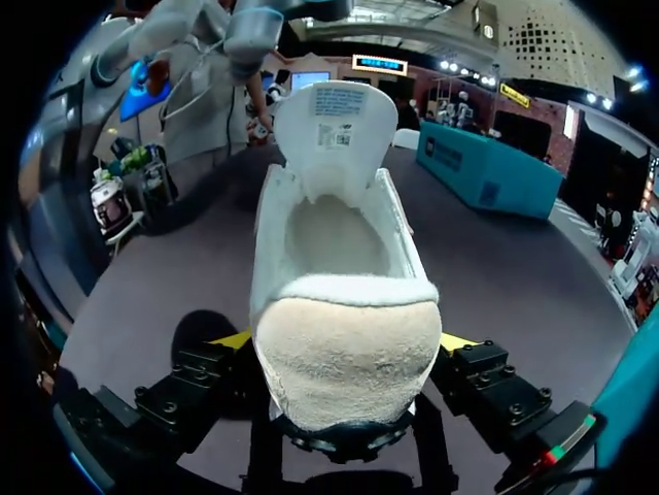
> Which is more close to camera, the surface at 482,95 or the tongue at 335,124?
tongue at 335,124
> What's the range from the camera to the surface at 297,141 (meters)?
0.121
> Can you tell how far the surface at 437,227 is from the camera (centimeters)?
30.4
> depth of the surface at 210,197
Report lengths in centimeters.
37.0
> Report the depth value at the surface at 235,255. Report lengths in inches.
9.2
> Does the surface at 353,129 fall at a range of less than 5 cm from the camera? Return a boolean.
false
